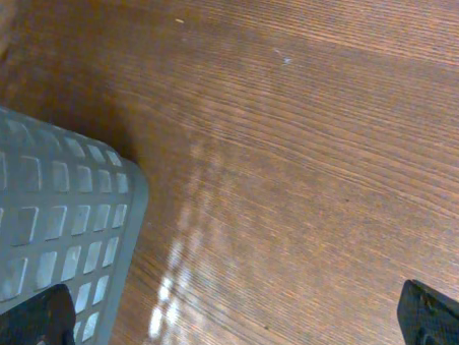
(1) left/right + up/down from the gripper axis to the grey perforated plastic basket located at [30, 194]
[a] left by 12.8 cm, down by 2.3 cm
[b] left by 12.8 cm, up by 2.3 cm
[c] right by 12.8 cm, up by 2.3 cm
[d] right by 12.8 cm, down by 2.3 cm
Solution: a
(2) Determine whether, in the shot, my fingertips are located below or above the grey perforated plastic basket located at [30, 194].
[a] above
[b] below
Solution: b
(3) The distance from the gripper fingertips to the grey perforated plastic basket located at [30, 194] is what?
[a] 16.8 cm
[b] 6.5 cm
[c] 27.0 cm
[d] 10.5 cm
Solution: a
